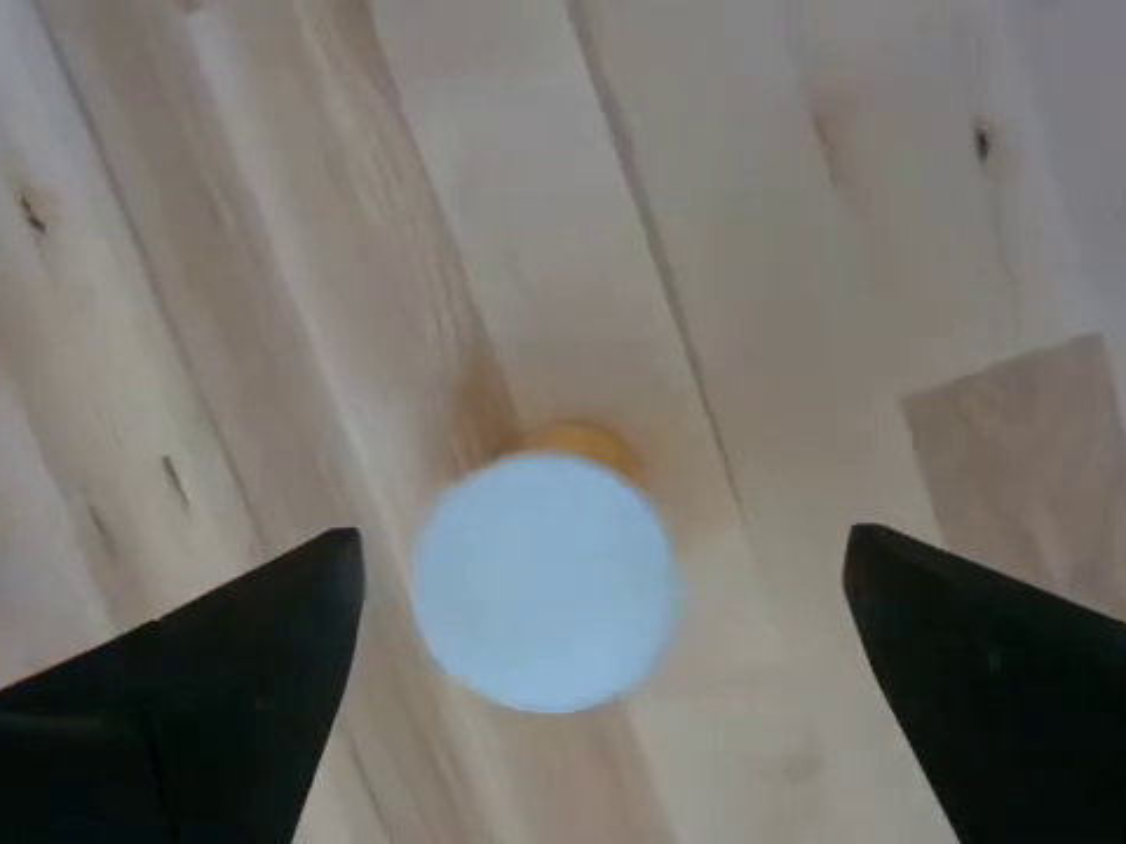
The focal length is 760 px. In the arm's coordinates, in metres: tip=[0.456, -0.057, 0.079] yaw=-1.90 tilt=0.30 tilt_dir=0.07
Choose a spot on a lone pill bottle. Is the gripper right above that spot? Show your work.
Lone pill bottle: pixel (543, 580)
Spot straight below the gripper: (615, 539)
Offset right in the picture ≈ -0.012 m
Offset up in the picture ≈ -0.007 m
Picture right, in the arm's axes = (cos(yaw), sin(yaw)) = (cos(-1.90), sin(-1.90)) = (-0.323, -0.946)
Picture up, in the arm's axes = (-sin(yaw), cos(yaw)) = (0.946, -0.323)
Move = offset right × picture right + offset up × picture up = -0.012 × (-0.323, -0.946) + (-0.007) × (0.946, -0.323) = (-0.003, 0.014) m
Goal = tip + move = (0.456, -0.057) + (-0.003, 0.014) = (0.453, -0.043) m
Length of the move = √((-0.003)² + 0.014²) = 0.014 m
Lined up (within 0.02 m)? 0.014 < 0.02, so yes
